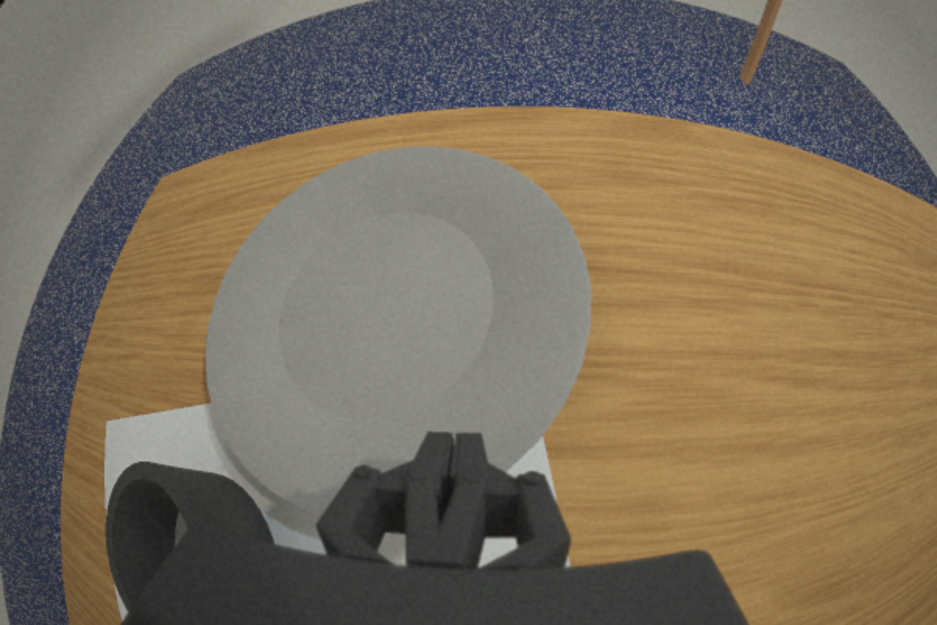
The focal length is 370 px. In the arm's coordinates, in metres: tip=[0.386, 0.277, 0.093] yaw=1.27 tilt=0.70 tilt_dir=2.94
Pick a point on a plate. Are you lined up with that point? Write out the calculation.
Plate: pixel (396, 320)
Spot straight below the gripper: (465, 458)
Gap right in the picture ≈ -0.037 m
Gap up in the picture ≈ 0.065 m
Picture right, in the arm's axes = (cos(yaw), sin(yaw)) = (cos(1.27), sin(1.27)) = (0.296, 0.955)
Picture up, in the arm's axes = (-sin(yaw), cos(yaw)) = (-0.955, 0.296)
Move = gap right * picture right + gap up * picture up = -0.037 * (0.296, 0.955) + 0.065 * (-0.955, 0.296) = (-0.073, -0.016) m
Target = tip + move = (0.386, 0.277) + (-0.073, -0.016) = (0.313, 0.261) m
Distance to move = sqrt((-0.073)^2 + (-0.016)^2) = 0.075 m
Lined up (within 0.02 m)? 0.075 >= 0.02, so no
